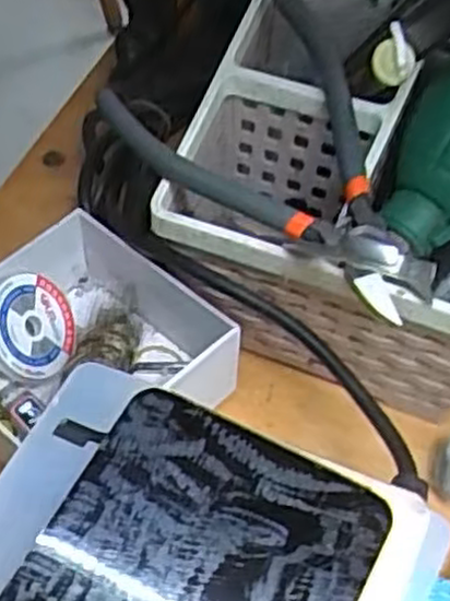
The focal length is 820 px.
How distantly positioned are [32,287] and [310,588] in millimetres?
222

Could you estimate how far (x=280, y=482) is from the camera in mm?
197

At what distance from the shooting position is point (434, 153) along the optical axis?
34.2 centimetres

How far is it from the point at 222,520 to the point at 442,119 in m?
0.21

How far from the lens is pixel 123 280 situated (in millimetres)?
390

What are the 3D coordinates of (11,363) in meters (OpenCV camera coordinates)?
(-0.093, 0.027, 0.353)

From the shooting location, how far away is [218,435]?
20.4 cm

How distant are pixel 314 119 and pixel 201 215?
6.4 cm

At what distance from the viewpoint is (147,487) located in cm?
19.5

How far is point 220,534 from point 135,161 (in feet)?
0.94

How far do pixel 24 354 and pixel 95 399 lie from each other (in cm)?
15.4

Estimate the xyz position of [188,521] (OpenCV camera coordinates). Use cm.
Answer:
(-0.8, 5.2, 19.0)

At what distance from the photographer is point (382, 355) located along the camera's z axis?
0.35 meters

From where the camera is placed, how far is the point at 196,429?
0.669 feet

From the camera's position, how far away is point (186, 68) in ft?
1.57

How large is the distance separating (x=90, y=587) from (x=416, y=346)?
0.635 ft

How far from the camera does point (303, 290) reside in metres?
0.34

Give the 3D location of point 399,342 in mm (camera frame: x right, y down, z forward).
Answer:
(68, 18, 336)
